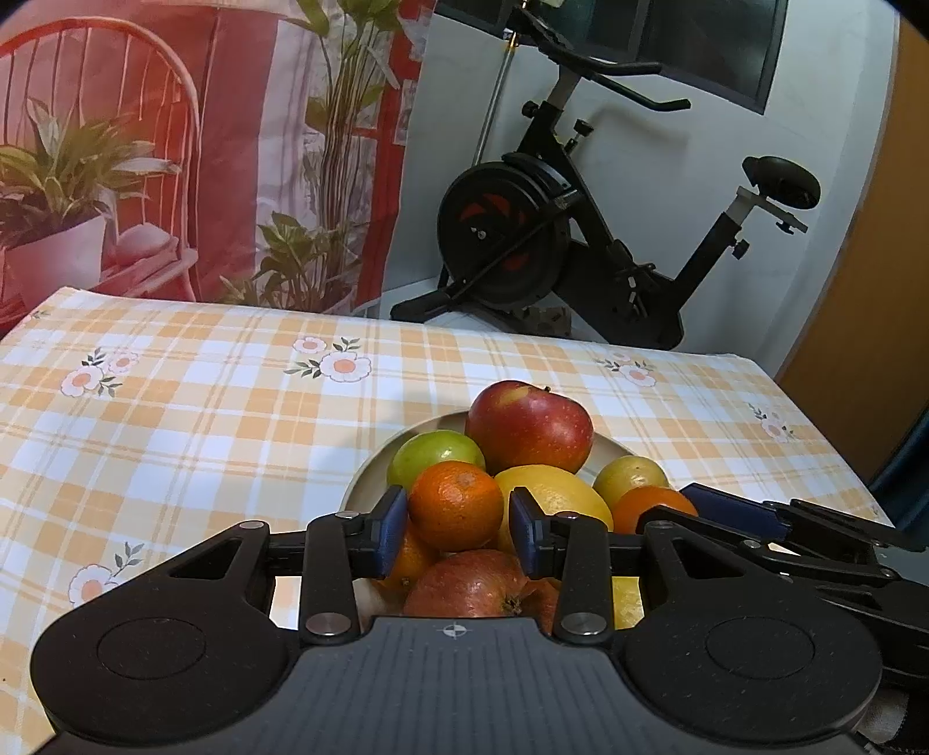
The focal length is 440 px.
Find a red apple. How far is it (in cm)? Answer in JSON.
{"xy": [517, 423], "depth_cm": 21.4}
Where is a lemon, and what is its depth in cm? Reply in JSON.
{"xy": [556, 488], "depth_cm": 18.0}
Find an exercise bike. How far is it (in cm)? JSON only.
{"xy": [508, 247], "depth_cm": 124.4}
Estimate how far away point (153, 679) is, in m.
0.04
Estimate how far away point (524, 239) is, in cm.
120.1
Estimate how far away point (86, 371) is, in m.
0.24
